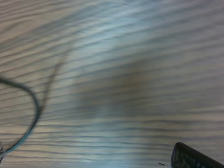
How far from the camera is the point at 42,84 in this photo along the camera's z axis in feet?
0.633

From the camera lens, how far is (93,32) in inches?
7.12

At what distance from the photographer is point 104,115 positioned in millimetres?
195

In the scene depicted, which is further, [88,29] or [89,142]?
[89,142]

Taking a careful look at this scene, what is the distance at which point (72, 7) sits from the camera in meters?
0.178

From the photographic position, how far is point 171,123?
0.630 feet

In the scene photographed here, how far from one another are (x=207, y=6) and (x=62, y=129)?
0.633 feet

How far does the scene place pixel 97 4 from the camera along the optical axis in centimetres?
17.6

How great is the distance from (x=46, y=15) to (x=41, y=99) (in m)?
0.094

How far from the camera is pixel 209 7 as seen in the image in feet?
0.565

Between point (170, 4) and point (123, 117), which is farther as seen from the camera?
point (123, 117)

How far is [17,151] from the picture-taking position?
8.26 inches

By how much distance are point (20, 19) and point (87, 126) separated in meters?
0.142

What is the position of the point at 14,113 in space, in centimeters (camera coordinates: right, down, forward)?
(-12.1, 3.7, 20.2)

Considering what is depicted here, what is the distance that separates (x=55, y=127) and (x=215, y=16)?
19.9 cm

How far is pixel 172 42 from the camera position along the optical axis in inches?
7.04

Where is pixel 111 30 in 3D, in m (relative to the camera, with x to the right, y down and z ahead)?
(-0.001, -0.054, 0.180)

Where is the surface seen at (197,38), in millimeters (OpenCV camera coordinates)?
(80, -43, 177)

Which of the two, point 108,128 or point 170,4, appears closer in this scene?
point 170,4

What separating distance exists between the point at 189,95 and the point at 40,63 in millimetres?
162

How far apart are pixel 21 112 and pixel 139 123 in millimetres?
141
